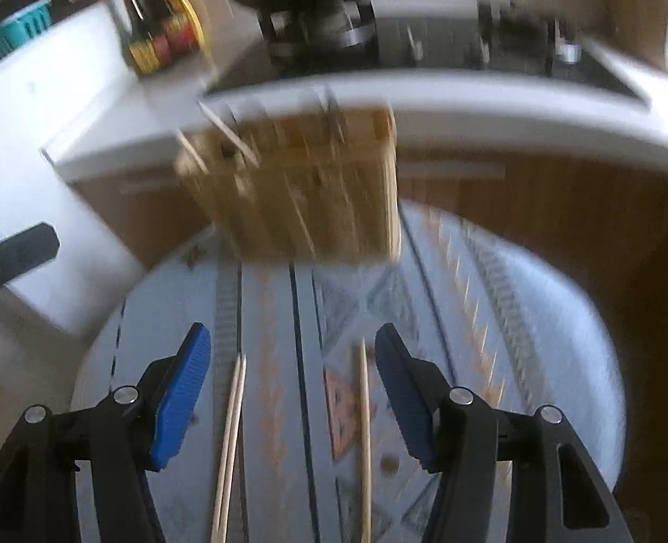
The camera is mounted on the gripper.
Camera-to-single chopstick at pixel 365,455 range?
From the viewpoint of this photo, the single chopstick at pixel 365,455 is 239 mm away.
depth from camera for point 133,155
The z-distance from the camera to point 133,155 is 418 mm.
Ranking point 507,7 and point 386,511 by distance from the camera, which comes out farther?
Of point 507,7 and point 386,511, the more distant from the viewpoint is point 507,7.
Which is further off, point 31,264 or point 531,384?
Of the two, point 31,264 and point 531,384, the farther is point 531,384.
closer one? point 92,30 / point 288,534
Between point 92,30 and point 288,534, the one that comes first in depth is point 288,534.
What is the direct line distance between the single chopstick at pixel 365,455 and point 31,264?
Point 31,264 lies at a distance from the single chopstick at pixel 365,455 of about 264 mm.
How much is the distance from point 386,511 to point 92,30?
Measured point to point, point 386,511 and point 92,30 are 965 mm apart.
